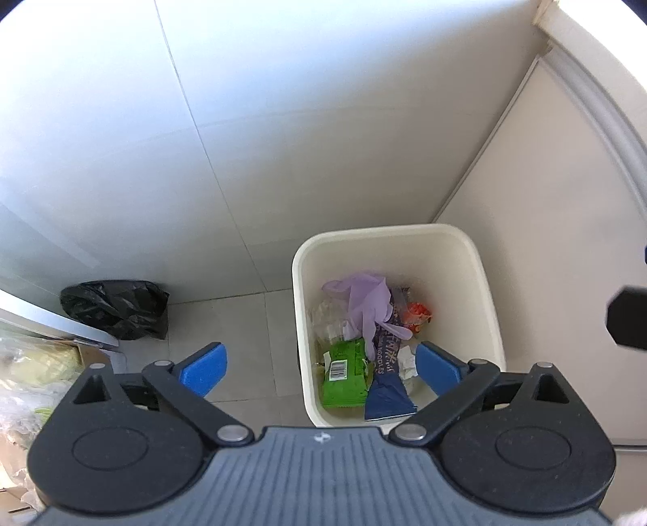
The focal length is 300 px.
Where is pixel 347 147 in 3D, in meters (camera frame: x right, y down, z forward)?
(0.029, -0.140, 0.309)

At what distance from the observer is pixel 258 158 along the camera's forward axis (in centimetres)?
30.2

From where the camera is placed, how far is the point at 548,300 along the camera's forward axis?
254 millimetres

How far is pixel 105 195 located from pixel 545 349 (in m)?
0.55

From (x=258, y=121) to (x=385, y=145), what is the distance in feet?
0.48

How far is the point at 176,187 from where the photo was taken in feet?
1.04

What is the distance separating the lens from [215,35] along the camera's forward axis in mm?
159

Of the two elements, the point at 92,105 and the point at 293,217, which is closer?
the point at 92,105

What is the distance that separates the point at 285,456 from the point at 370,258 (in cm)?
32.8

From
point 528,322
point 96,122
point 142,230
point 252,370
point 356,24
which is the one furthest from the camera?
point 252,370

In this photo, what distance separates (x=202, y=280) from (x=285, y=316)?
0.723 feet

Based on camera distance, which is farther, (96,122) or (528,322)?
(528,322)

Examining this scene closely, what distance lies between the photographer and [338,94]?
0.24 meters

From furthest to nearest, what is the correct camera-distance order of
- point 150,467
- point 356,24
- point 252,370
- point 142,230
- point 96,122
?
1. point 252,370
2. point 142,230
3. point 96,122
4. point 356,24
5. point 150,467

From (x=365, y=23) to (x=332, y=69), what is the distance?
0.172 feet

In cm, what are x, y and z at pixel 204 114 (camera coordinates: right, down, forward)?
(-10.7, -14.6, 23.0)

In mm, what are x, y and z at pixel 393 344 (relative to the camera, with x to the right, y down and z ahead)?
(91, 89, 363)

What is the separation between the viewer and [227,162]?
298 millimetres

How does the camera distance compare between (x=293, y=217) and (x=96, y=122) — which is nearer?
(x=96, y=122)

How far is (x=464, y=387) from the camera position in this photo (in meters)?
0.08

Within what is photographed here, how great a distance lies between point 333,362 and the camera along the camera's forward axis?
0.35m

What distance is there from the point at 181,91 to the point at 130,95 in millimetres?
48

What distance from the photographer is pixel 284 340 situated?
2.288 feet
